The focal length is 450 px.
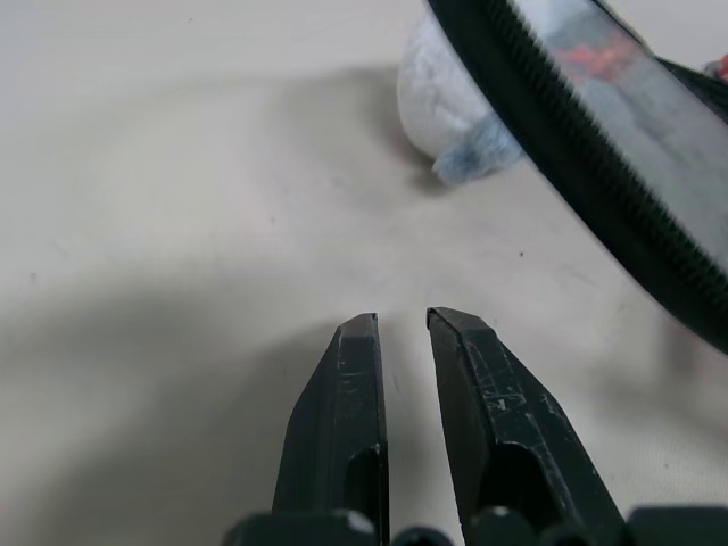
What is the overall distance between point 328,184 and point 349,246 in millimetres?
28

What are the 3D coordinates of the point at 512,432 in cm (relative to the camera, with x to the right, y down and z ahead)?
(2.1, 2.2, 6.2)

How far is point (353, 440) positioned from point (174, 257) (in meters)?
0.086

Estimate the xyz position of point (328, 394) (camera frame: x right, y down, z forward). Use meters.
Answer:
(-0.006, 0.019, 0.071)

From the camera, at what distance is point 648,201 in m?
0.081

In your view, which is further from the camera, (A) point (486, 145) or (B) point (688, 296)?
(A) point (486, 145)

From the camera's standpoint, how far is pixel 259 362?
0.112 meters

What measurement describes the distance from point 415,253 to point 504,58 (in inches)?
2.91

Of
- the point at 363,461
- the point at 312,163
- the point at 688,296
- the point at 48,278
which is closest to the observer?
the point at 363,461

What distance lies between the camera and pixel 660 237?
8.1 centimetres

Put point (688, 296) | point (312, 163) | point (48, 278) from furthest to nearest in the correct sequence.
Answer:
point (312, 163) > point (48, 278) > point (688, 296)

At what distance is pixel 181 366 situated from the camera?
4.24 inches

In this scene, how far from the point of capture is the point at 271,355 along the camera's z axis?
11.4cm

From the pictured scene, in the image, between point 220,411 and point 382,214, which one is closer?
point 220,411

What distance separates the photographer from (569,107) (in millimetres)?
80

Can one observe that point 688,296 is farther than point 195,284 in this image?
No

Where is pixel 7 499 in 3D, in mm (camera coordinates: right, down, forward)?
(-70, 44, 87)

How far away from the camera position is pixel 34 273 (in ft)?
0.378

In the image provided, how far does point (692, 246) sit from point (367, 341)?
2.47 inches

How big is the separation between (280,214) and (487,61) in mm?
83

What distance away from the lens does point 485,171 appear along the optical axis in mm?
154

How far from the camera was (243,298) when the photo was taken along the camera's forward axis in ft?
0.404

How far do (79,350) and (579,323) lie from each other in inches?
5.58
